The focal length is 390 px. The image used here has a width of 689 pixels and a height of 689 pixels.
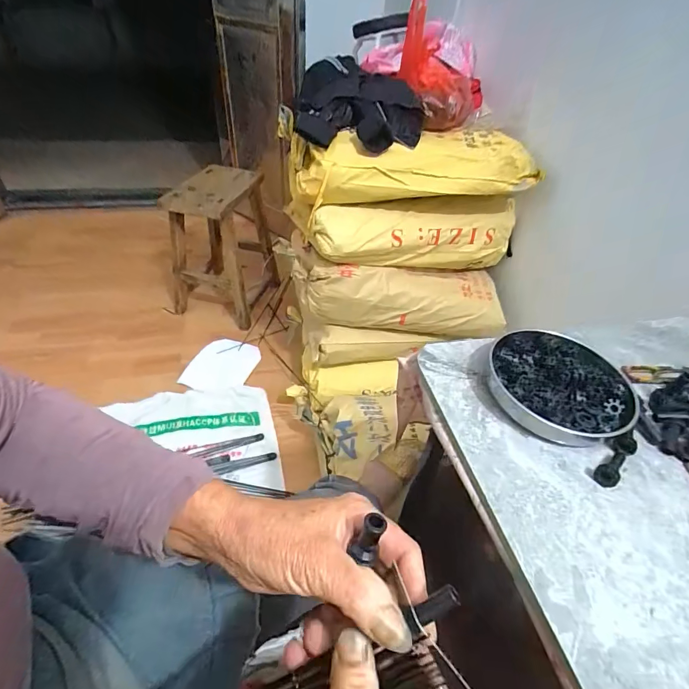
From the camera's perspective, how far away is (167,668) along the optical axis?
35.6 centimetres

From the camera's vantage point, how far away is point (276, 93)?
2070mm

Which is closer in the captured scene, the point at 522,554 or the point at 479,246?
the point at 522,554

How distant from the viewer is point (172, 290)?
1.833 m

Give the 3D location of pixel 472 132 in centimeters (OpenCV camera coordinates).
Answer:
(35.2, -58.4, 107.9)

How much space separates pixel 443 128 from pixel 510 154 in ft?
0.625

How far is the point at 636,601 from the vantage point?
27.1 cm

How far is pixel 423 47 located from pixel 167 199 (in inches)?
37.72

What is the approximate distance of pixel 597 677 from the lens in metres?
0.240

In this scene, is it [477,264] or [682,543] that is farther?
[477,264]

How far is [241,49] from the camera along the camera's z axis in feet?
6.961

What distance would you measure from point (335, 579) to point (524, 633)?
35.76 inches

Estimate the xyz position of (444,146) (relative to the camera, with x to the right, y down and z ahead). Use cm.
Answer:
(26.6, -52.4, 103.9)

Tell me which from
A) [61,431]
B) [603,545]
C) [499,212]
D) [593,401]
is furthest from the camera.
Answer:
[499,212]

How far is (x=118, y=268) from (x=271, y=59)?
1.289 metres

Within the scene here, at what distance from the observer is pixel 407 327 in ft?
3.969

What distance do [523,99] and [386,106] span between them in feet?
1.352

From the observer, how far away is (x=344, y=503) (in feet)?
0.808

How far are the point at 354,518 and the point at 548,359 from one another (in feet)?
0.940

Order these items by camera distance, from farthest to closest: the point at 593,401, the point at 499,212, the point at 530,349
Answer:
the point at 499,212, the point at 530,349, the point at 593,401

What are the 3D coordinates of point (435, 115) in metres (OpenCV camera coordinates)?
(0.239, -0.599, 1.025)

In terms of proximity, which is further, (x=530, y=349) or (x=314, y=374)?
(x=314, y=374)

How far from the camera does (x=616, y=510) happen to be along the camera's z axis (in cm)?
32.1
